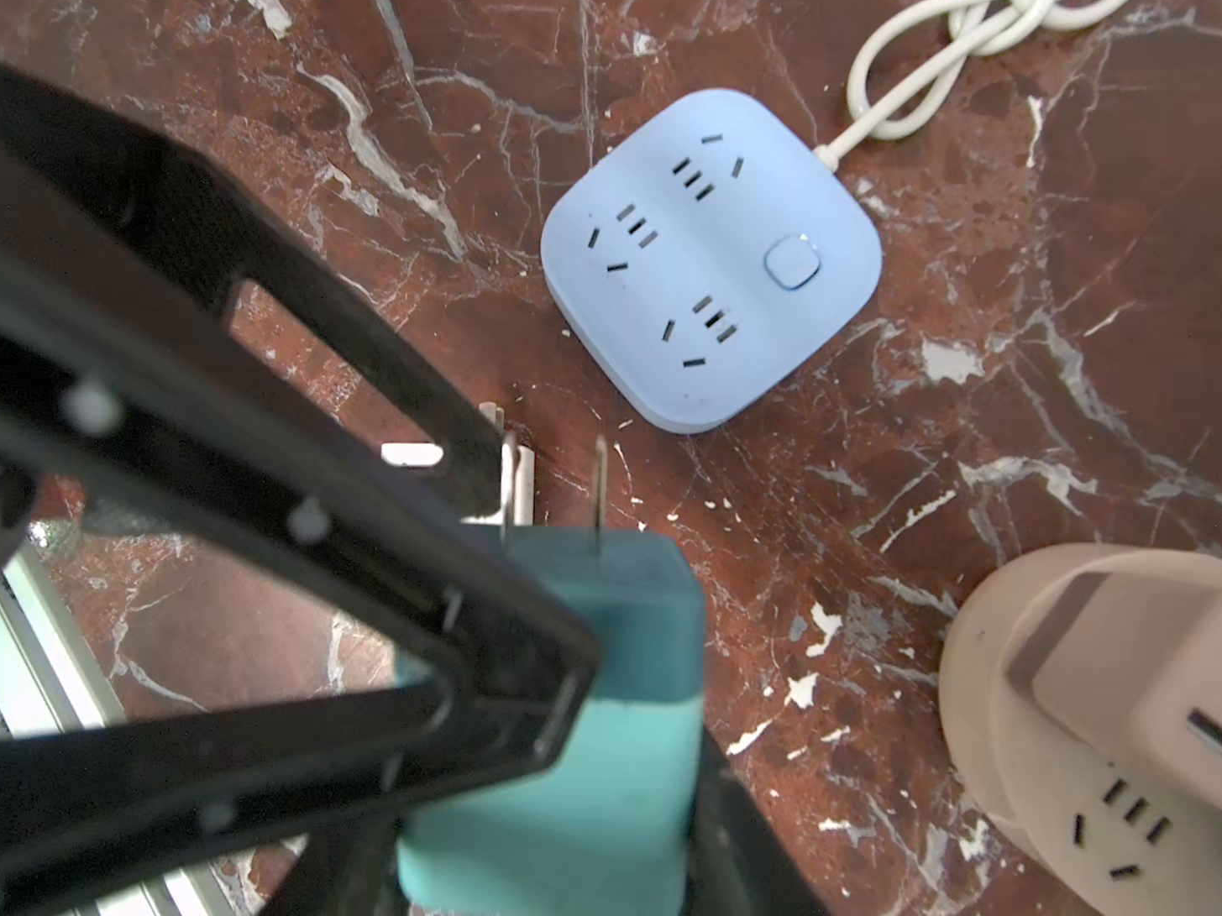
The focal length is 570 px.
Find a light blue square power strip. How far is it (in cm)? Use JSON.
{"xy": [709, 249], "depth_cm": 19.8}
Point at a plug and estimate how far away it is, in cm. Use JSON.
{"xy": [1168, 669], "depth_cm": 12.6}
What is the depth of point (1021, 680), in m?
0.16
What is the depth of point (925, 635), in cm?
19.8
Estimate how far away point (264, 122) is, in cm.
27.3
